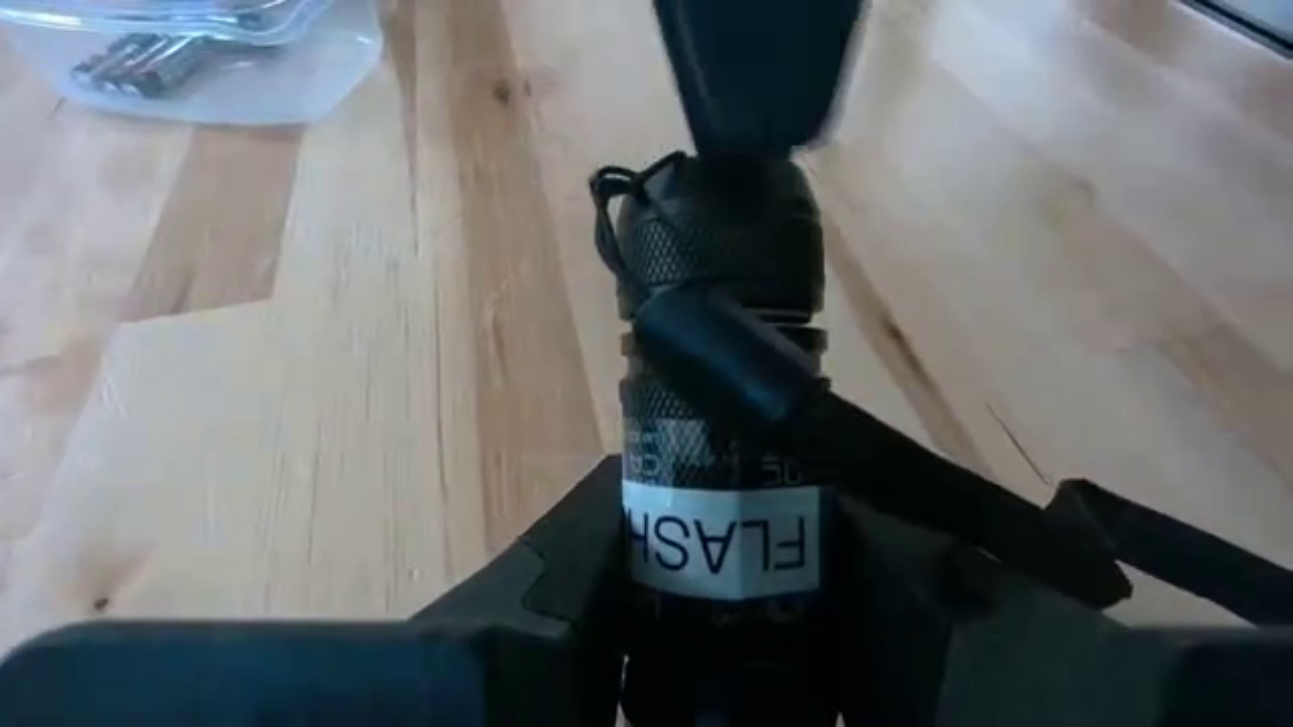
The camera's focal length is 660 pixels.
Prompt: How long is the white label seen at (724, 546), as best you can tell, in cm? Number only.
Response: 2.2

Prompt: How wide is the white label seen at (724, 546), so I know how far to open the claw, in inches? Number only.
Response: 0.5

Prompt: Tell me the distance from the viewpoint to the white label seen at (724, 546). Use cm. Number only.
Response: 7.1

